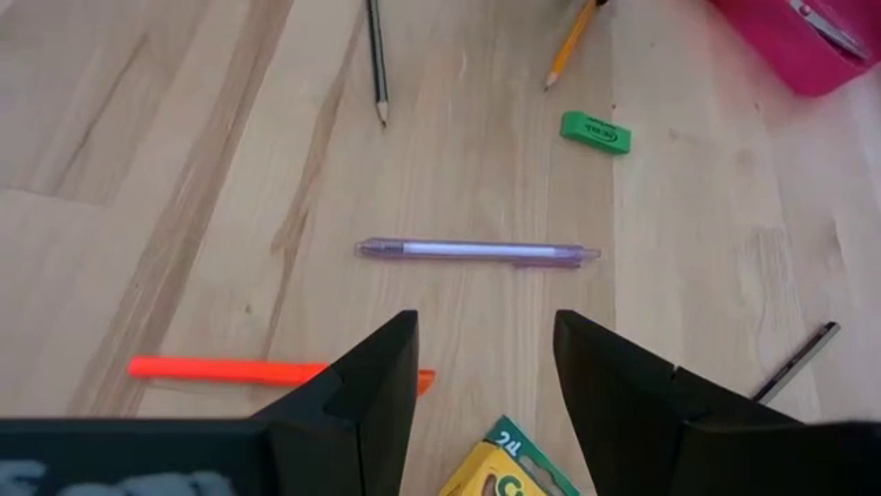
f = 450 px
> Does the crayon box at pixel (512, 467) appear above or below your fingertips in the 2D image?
below
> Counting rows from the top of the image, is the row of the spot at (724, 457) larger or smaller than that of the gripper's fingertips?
larger
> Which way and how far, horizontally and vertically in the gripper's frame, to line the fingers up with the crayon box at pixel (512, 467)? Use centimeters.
right by 2.0, down by 10.1
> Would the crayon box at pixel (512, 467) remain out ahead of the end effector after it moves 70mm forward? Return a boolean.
false
